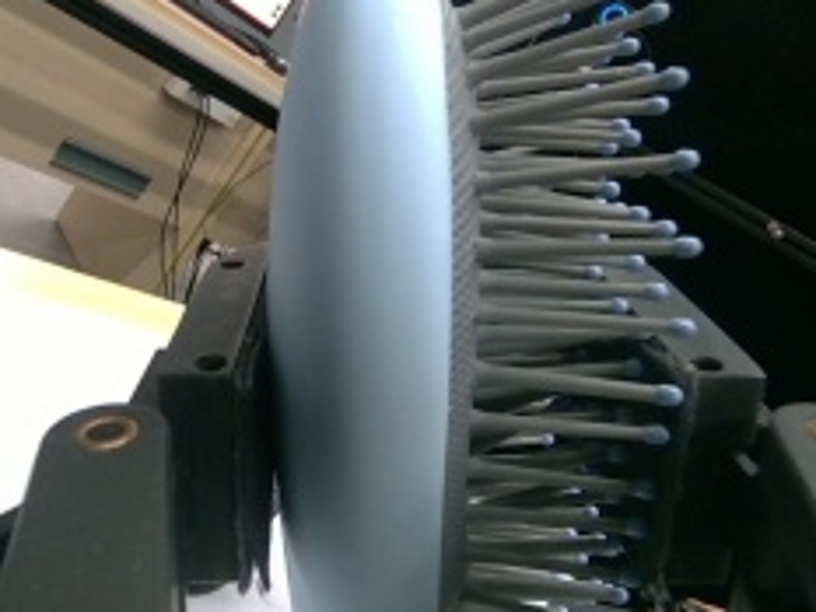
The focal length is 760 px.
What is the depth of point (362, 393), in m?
0.074
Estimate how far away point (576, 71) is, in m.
0.097
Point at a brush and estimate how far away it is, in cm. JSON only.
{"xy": [499, 568], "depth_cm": 8.4}
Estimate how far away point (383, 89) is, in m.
0.075
